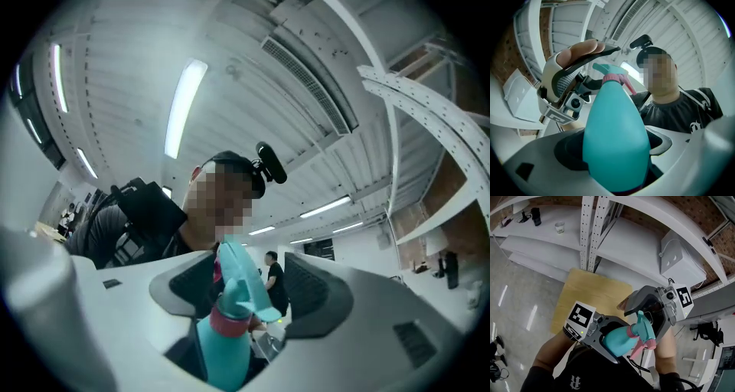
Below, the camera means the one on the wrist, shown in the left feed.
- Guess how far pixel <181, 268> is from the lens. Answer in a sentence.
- Measured from the camera, pixel <181, 268> is 52 mm away.
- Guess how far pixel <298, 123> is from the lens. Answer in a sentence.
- Measured from the camera, pixel <298, 123> is 1098 mm away.
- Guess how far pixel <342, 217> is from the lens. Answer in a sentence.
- Measured from the camera, pixel <342, 217> is 3734 mm away.
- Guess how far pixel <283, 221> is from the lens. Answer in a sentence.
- Measured from the camera, pixel <283, 221> is 4259 mm away.
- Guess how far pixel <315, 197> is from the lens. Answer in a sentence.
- Measured from the camera, pixel <315, 197> is 2758 mm away.
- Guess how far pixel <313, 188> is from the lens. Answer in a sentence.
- Measured from the camera, pixel <313, 188> is 2456 mm away.
